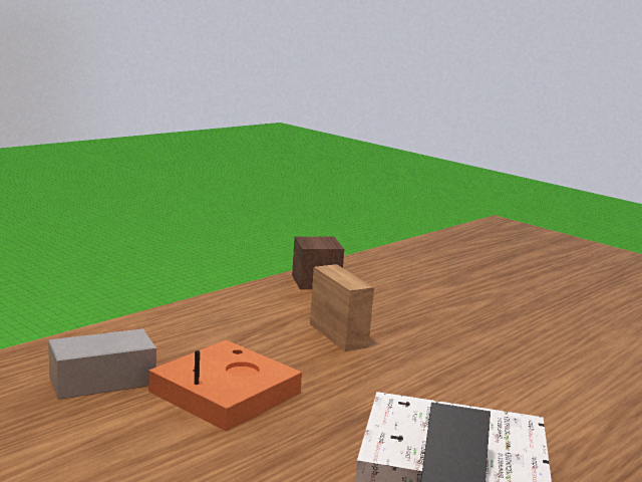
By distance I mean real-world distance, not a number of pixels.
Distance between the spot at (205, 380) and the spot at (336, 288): 18.4 centimetres
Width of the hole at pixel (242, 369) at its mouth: 3.0 centimetres
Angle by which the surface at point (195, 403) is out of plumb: 0°
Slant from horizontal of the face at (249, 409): 90°
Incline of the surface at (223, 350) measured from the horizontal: 0°
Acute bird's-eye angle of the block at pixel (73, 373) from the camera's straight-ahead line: 63°
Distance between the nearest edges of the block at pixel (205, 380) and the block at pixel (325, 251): 21.3 centimetres
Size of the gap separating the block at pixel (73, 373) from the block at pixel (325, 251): 26.4 centimetres
